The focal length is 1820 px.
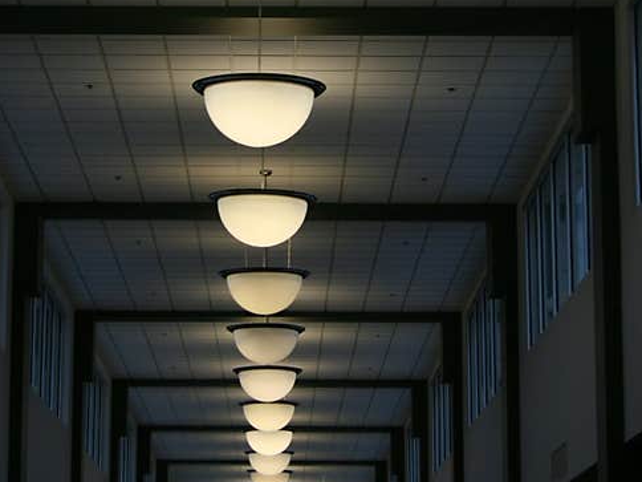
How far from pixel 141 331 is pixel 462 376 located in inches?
285

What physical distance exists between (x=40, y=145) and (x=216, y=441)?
110 feet

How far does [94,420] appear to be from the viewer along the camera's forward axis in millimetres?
43469

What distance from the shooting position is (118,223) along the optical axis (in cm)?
3009

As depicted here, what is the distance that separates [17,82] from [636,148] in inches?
306

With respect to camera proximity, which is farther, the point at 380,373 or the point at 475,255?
the point at 380,373

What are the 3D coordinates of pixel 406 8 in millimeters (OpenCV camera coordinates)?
(944, -2560, 20065)

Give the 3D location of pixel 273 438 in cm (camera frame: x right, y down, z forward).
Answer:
(-114, 478, 4425)

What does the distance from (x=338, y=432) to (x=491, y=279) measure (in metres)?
26.6

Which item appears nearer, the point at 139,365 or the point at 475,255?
the point at 475,255

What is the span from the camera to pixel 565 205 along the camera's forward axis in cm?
2505

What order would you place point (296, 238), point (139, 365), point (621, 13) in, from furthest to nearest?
1. point (139, 365)
2. point (296, 238)
3. point (621, 13)

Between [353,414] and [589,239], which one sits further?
[353,414]

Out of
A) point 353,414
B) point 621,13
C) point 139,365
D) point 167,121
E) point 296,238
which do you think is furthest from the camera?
point 353,414

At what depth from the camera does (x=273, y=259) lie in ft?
108

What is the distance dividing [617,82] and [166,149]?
24.5 feet

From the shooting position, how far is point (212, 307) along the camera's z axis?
3707 centimetres

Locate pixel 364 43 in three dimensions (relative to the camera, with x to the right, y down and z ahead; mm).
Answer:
(502, -2298, 21154)

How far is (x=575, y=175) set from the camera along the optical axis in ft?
79.1

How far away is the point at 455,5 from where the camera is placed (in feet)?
66.2

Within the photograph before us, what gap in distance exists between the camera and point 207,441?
5832cm

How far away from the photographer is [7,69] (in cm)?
2216

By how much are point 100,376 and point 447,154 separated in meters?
19.8
